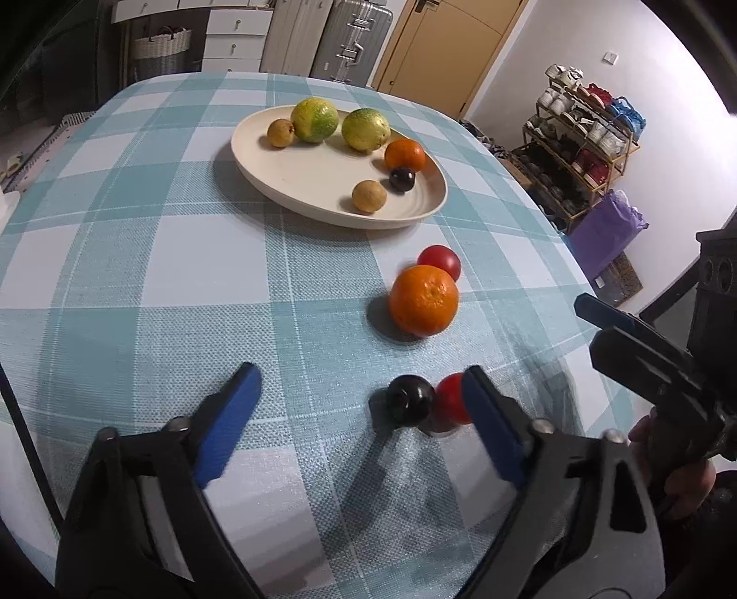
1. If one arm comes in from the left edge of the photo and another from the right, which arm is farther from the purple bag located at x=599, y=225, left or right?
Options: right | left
left
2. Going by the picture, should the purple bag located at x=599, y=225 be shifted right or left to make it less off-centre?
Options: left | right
left
